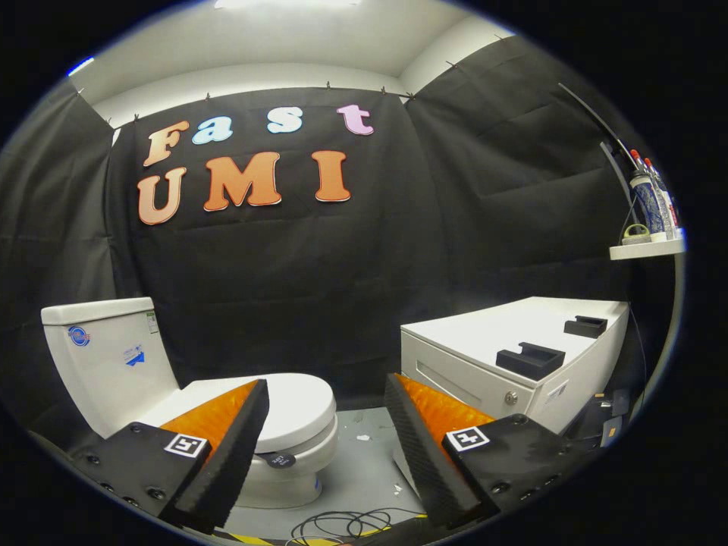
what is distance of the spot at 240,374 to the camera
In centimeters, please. 115.0 cm.
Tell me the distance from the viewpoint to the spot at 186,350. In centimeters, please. 108.0 cm.
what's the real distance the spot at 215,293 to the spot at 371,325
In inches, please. 34.6 in.
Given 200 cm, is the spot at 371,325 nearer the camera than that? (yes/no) Yes.
